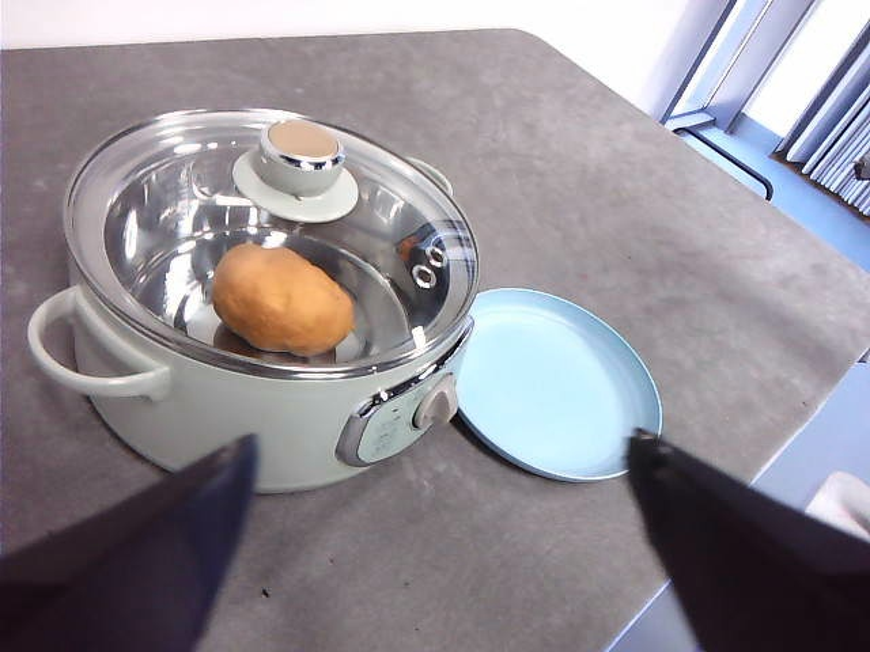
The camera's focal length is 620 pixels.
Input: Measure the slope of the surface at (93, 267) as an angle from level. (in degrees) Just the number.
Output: 30
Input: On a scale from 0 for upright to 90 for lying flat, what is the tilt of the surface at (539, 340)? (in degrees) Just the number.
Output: 89
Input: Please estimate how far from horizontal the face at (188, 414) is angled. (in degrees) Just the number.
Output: 89
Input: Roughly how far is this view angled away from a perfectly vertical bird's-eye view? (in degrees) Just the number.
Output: 46
